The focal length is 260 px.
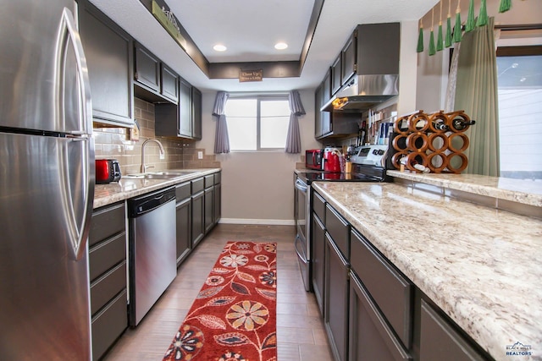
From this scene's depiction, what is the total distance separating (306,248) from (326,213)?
76cm

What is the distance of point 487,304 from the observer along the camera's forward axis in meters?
0.38

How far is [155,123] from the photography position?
326 cm

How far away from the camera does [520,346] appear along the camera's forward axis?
0.99 feet

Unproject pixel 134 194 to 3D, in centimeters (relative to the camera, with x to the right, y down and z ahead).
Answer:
(-85, 9, 158)

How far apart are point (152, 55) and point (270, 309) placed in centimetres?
257

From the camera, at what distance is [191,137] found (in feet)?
12.4

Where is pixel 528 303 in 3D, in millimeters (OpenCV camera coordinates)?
(383, 184, 382)

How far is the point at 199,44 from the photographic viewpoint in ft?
9.43

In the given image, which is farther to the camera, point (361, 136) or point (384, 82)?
point (361, 136)

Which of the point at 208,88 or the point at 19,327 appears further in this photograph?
the point at 208,88

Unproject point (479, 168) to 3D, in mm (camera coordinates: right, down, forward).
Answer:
(1877, -107, 2303)

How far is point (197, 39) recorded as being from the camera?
275 cm

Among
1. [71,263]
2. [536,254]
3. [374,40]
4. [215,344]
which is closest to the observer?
[536,254]

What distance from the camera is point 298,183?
2727mm

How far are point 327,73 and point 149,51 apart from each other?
2.01m

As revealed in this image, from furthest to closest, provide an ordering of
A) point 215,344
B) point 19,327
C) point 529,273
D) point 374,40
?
point 374,40
point 215,344
point 19,327
point 529,273

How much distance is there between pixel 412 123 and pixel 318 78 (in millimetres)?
1979

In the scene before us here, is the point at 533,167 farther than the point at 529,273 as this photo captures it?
Yes

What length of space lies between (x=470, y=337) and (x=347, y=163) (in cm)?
244

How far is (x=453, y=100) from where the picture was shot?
234 cm

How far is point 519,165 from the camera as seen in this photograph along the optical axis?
8.16 ft

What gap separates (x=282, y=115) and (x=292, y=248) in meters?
2.22
